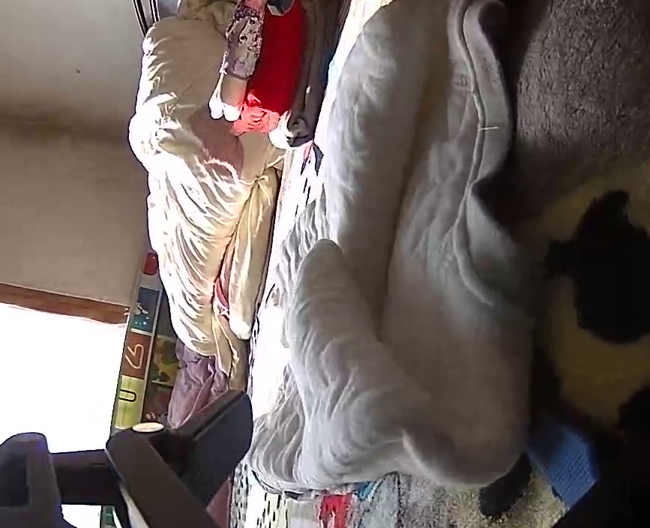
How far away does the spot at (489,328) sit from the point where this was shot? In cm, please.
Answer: 13.5 centimeters
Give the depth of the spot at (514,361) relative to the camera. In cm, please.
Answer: 12.9 centimeters
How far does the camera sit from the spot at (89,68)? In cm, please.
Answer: 183.1 centimeters
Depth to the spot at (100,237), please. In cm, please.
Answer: 201.4 centimeters
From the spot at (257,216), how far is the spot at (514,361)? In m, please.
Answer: 0.999 meters
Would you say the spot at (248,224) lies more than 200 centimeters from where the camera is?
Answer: no
